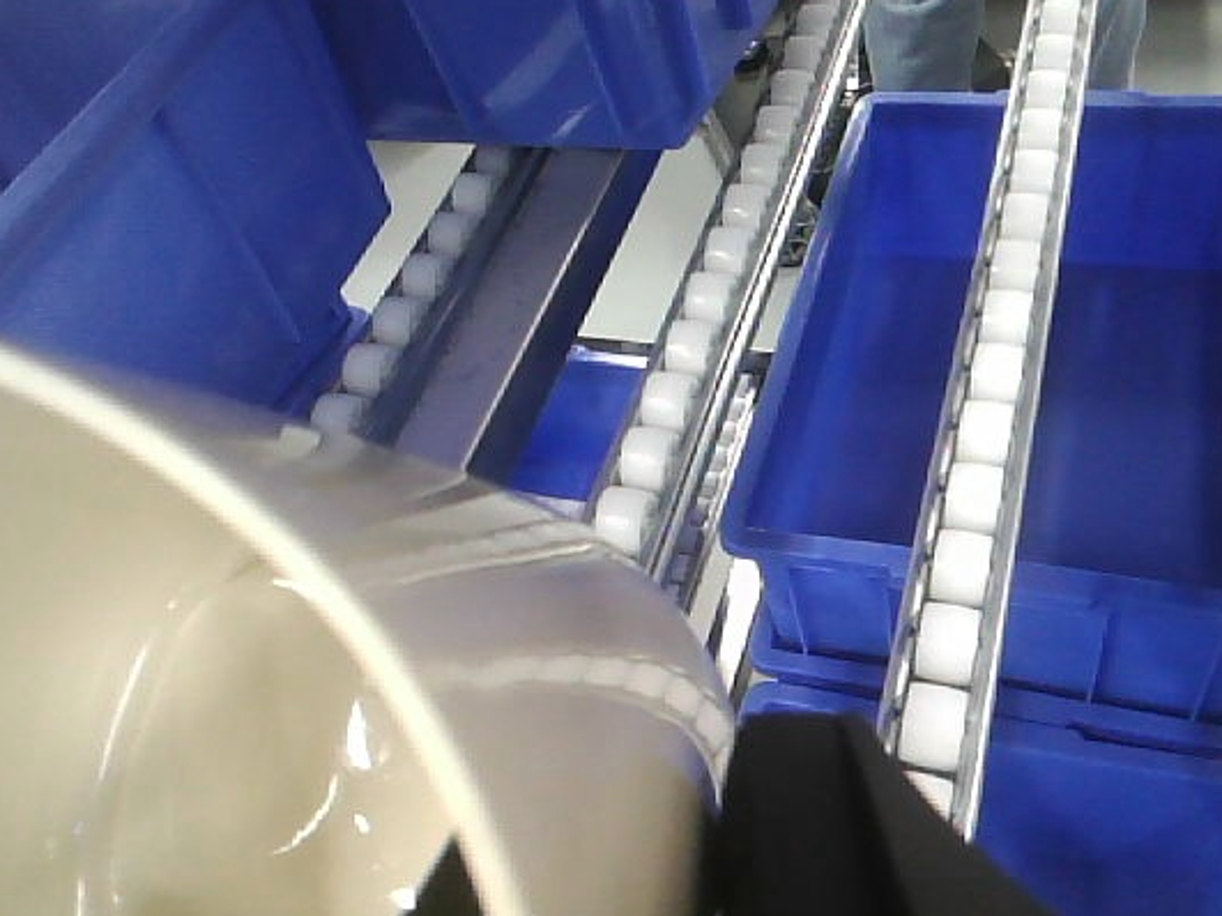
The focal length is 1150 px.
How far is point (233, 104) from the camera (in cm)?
52.4
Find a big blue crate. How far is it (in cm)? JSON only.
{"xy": [180, 238], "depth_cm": 50.4}
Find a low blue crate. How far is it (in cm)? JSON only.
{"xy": [578, 60], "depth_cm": 57.1}
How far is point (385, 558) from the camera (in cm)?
7.9
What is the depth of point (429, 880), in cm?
8.4
